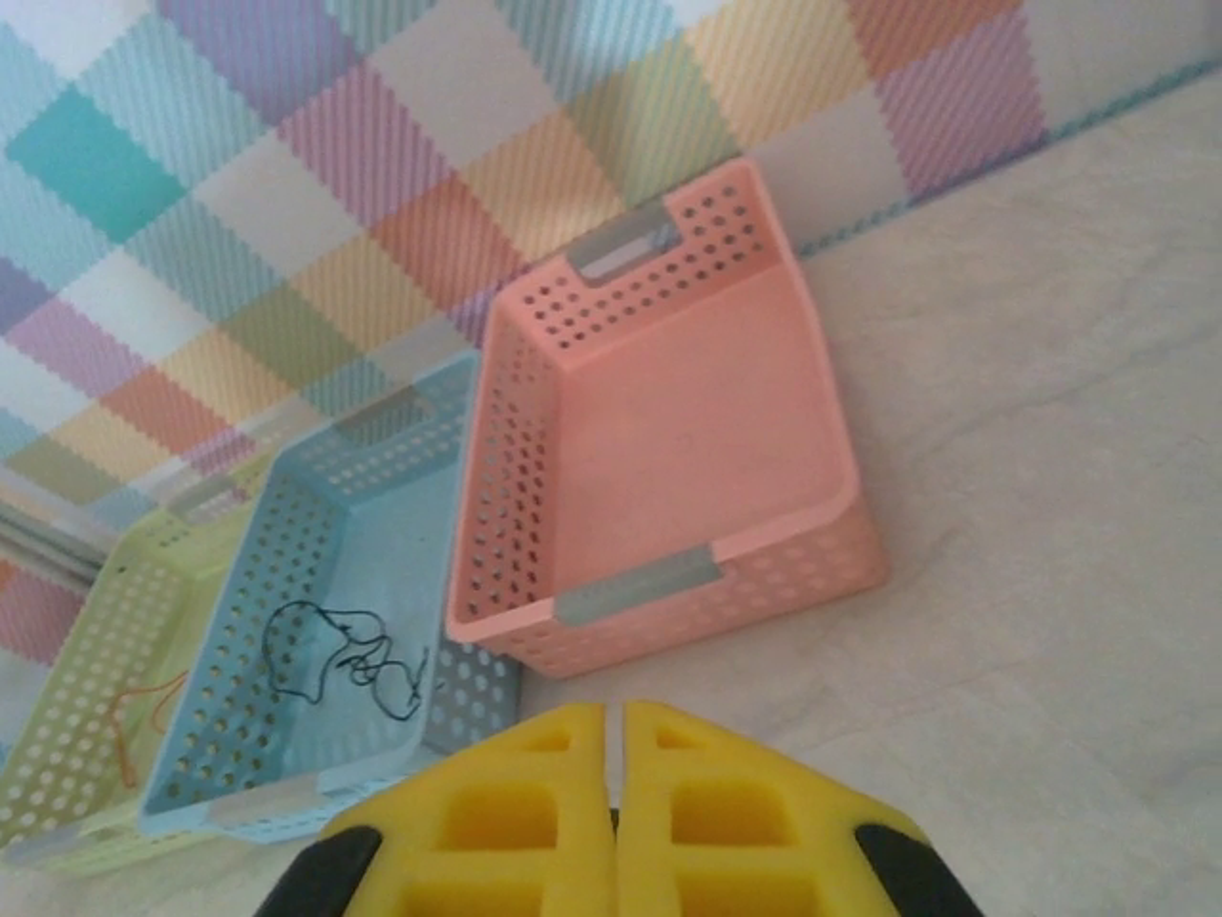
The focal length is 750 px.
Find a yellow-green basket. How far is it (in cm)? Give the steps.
Location: (69, 803)
Edge pixels: (91, 871), (152, 512)
Size in pixels = √((152 - 91)² + (871 - 512)²) = 364 px
Actual size ≈ 28.9 cm
Distance = focal length · actual size / size in pixels = 750 · 28.9 / 364 = 59.5 cm
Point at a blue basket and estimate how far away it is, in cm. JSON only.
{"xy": [273, 746], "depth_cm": 49.7}
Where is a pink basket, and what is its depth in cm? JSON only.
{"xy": [663, 491], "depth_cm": 46.0}
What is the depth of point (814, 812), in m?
0.065
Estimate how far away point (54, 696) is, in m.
0.584
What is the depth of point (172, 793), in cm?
43.1
